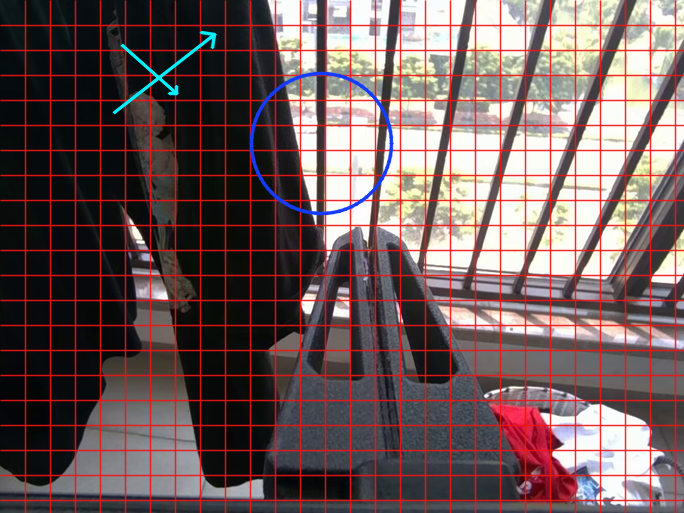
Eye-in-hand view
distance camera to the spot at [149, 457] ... 1142 millimetres.
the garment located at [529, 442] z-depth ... 777 millimetres.
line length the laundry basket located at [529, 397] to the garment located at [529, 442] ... 198 millimetres.
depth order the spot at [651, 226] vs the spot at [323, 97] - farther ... The spot at [651, 226].
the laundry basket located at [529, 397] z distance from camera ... 960 millimetres.
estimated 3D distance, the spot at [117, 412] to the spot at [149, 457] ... 168 millimetres.
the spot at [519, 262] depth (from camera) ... 1175 millimetres.
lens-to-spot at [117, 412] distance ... 1220 millimetres.
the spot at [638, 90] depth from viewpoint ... 868 millimetres.
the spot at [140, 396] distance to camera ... 1252 millimetres.
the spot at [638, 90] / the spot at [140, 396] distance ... 1353 millimetres.
